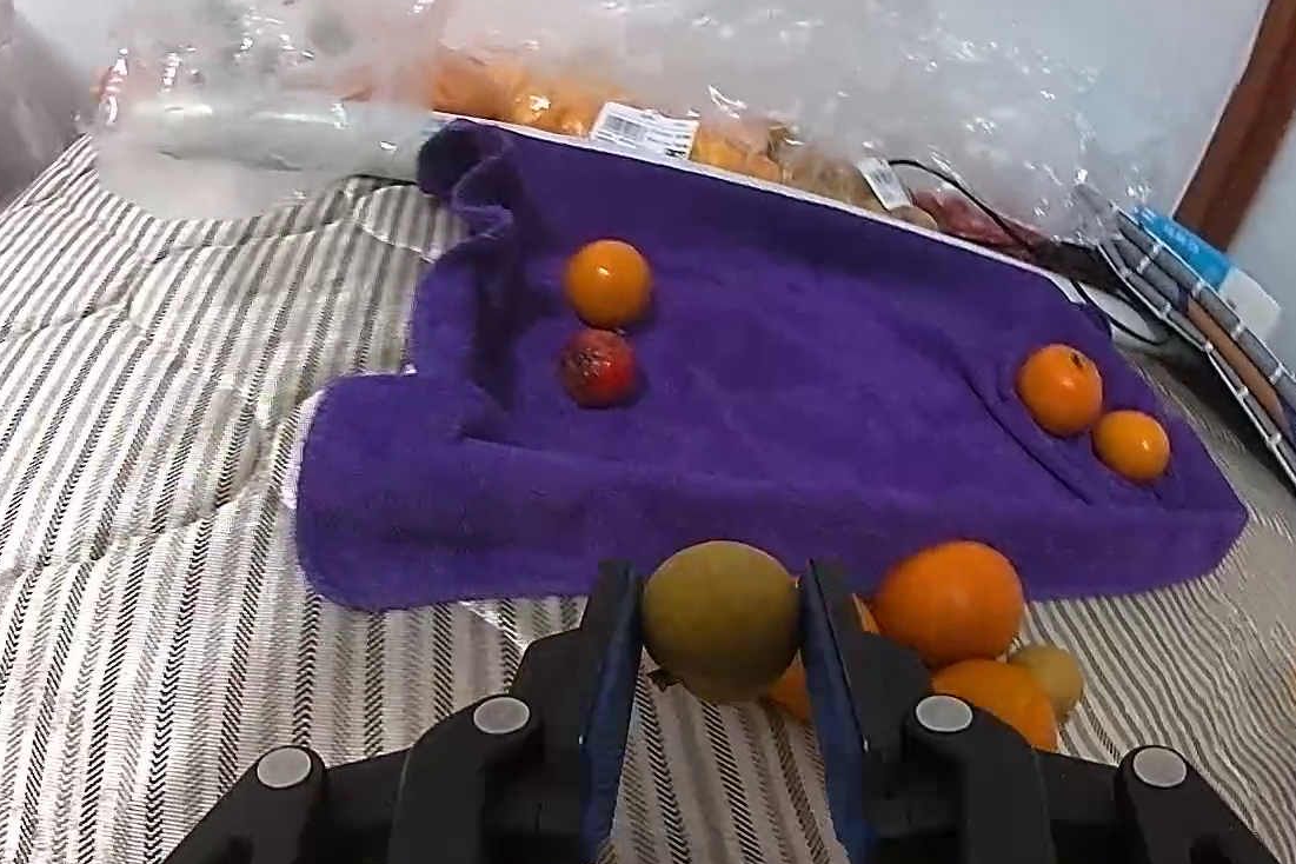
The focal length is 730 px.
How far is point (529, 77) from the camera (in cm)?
39.3
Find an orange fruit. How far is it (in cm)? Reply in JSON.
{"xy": [607, 280], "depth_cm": 25.1}
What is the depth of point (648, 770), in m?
0.144
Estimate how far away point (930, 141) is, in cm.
46.0
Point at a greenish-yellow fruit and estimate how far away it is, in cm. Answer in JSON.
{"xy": [722, 619], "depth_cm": 10.8}
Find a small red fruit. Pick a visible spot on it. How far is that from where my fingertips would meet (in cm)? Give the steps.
Where the fingertips would meet: pixel (717, 579), depth ≈ 13.1 cm
Small red fruit: pixel (598, 369), depth ≈ 22.1 cm
Forward = object depth - fingertip depth = 22.1 - 13.1 = 9.0 cm
Right of the fingertips ≈ -3.7 cm
Down from the fingertips ≈ -4.2 cm
Distance = sqrt(forward^2 + right^2 + down^2) = sqrt(9.0^2 + (-3.7)^2 + (-4.2)^2) = 10.6 cm
